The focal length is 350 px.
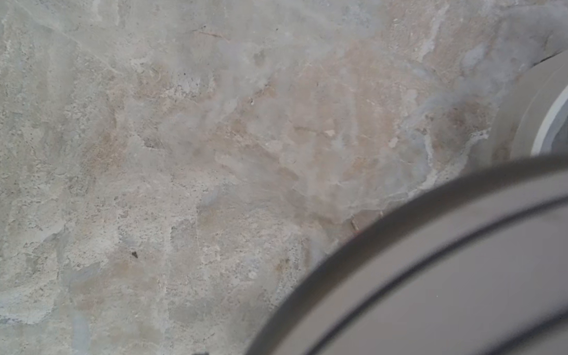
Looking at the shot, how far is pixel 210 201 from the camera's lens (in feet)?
0.793

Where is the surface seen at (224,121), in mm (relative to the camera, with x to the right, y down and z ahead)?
(-47, -39, 262)

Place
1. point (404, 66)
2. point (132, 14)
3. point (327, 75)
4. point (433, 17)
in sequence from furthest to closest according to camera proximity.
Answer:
point (433, 17) > point (404, 66) > point (327, 75) > point (132, 14)

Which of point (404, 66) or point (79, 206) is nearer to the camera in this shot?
point (79, 206)

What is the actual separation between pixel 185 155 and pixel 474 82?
0.271 m

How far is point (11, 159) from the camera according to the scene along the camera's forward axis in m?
0.201

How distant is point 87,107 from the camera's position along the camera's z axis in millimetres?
227

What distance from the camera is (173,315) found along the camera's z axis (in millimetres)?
214

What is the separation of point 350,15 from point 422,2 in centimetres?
8.1

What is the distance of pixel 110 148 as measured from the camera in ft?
0.742

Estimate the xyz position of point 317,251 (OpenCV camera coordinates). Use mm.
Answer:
(21, 49, 260)

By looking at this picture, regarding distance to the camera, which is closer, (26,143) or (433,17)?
(26,143)

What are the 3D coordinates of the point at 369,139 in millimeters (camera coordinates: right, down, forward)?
(65, -28, 302)

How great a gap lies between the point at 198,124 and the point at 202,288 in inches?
4.30

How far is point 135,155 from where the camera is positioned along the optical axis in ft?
0.758

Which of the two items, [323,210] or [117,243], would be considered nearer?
[117,243]

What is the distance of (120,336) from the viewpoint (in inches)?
7.87

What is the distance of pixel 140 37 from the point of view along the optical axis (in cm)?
25.6

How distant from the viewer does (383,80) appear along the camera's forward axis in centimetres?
32.4

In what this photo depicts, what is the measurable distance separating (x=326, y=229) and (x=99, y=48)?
0.699 feet

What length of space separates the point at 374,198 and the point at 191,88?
0.162 meters

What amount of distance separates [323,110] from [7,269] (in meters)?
0.249

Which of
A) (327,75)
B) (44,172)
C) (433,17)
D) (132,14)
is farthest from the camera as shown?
(433,17)
